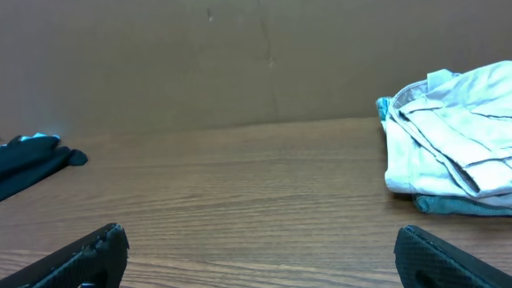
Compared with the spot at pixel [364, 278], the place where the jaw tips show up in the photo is higher.
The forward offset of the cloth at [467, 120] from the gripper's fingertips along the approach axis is 280 mm.
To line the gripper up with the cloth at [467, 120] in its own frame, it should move 271 mm to the right and 69 mm down.
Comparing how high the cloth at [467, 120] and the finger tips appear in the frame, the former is higher.
